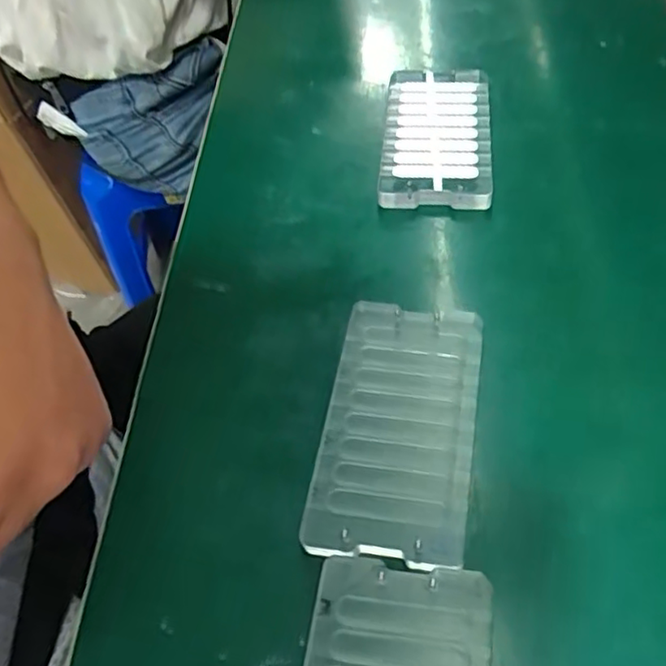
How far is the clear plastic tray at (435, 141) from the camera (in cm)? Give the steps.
Opposite edges: (435, 73), (435, 207)
Physical size ~ 8.6 cm
Size in pixels = 207 - 73 = 134 px
Focal length ~ 620 px
Distance = focal length * physical size / size in pixels = 620 * 8.6 / 134 = 39.8 cm
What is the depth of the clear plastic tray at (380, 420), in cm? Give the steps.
Opposite edges: (401, 308), (375, 557)
Physical size ~ 11.5 cm
Size in pixels = sqrt((401 - 375)**2 + (557 - 308)**2) = 250 px
Distance = focal length * physical size / size in pixels = 620 * 11.5 / 250 = 28.5 cm
